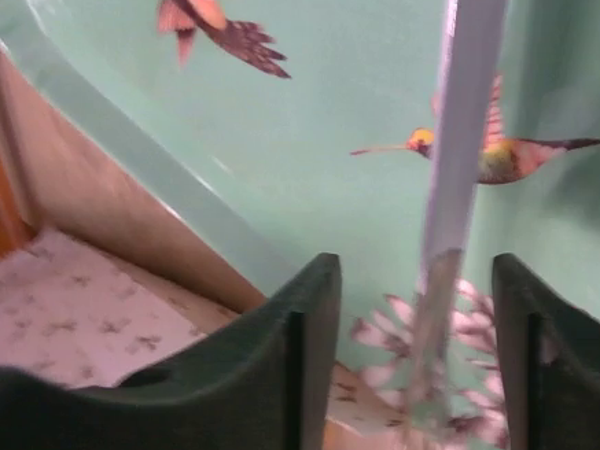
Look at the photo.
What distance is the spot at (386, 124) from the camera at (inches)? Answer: 6.8 in
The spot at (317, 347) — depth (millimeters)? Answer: 133 mm
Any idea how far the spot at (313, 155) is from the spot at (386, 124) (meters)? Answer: 0.042 m
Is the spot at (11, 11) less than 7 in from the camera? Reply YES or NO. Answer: NO
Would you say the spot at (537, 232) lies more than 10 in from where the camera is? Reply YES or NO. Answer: NO
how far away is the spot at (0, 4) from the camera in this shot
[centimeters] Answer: 27.9 cm
